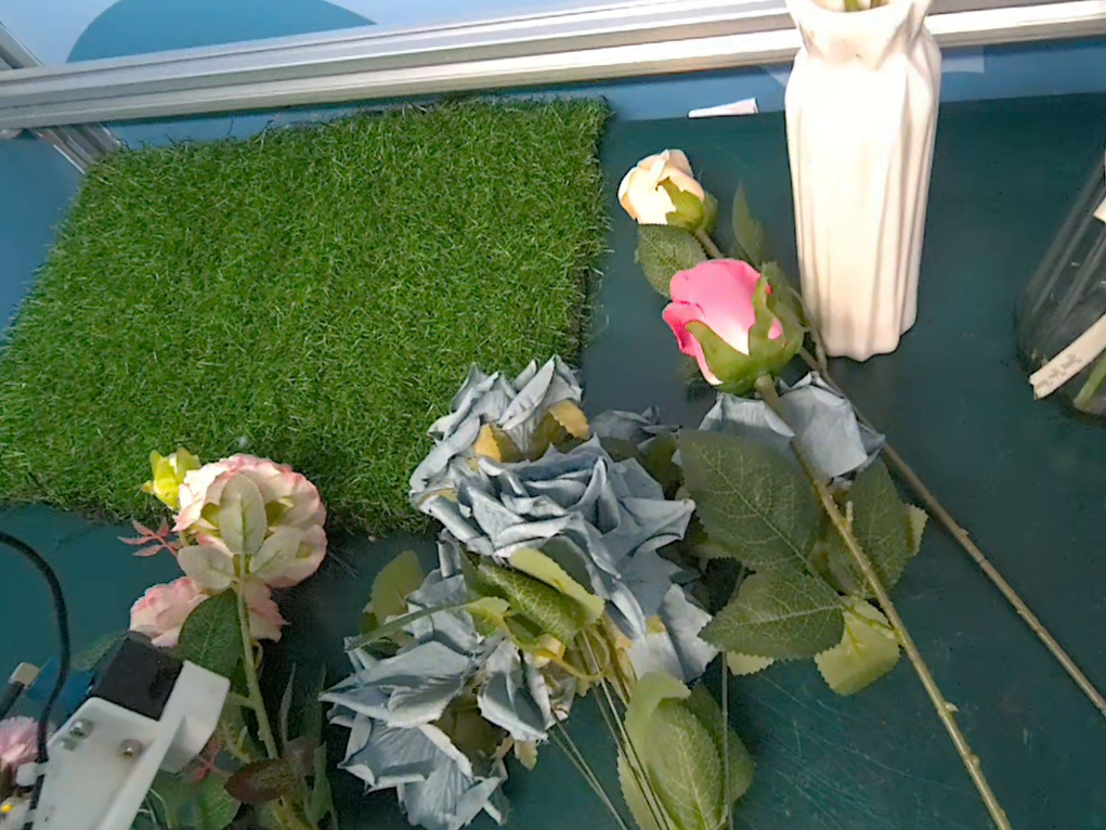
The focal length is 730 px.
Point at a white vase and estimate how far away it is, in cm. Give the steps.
Location: (862, 88)
Edge pixels: (789, 142), (933, 145)
Size in pixels = sqrt((933 - 789)**2 + (145 - 142)**2) = 144 px
Physical size ~ 5.5 cm
Distance = focal length * physical size / size in pixels = 730 * 5.5 / 144 = 27.9 cm
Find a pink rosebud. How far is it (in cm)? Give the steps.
Location: (717, 286)
Edge pixels: (666, 306), (752, 329)
Size in pixels = sqrt((752 - 666)**2 + (329 - 306)**2) = 89 px
Physical size ~ 4.1 cm
Distance = focal length * physical size / size in pixels = 730 * 4.1 / 89 = 33.6 cm
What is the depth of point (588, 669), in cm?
30.0
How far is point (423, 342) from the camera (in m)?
0.469
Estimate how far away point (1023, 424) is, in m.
0.360
